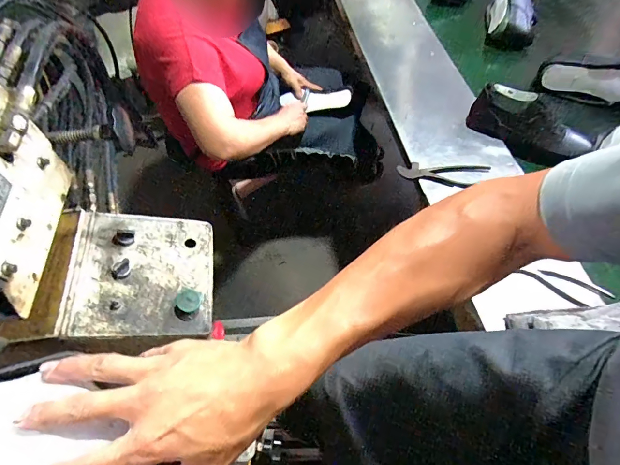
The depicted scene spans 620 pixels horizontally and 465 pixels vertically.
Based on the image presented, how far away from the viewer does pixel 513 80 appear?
1339 mm

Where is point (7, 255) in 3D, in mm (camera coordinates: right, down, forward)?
(-323, 25, 399)

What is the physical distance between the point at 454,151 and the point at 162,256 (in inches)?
27.01

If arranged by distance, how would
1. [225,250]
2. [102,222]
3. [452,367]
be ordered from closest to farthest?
1. [452,367]
2. [102,222]
3. [225,250]

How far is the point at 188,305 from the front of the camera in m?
0.618

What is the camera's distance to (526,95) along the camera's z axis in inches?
32.33

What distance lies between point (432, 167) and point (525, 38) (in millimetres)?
673

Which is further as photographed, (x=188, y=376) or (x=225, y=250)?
(x=225, y=250)

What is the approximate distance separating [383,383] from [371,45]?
52.99 inches

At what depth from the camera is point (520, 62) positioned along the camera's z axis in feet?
4.146

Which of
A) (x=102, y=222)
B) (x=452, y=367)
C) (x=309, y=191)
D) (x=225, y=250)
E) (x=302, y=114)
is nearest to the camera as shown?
(x=452, y=367)

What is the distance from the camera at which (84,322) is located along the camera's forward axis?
22.82 inches

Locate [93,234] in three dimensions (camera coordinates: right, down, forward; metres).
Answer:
(-0.382, 0.004, 0.659)

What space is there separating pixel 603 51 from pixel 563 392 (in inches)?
58.65

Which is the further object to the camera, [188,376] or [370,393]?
[370,393]

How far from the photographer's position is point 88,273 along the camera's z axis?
621 mm

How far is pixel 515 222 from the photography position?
0.280 metres

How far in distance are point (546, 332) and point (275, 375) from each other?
0.434 m

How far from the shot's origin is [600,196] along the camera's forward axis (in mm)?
242

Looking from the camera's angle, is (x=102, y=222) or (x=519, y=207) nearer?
(x=519, y=207)

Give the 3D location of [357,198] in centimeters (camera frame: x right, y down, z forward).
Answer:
(17.0, -12.0, 133.1)

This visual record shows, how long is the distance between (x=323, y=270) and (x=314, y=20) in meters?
1.502

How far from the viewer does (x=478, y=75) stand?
1.329 m
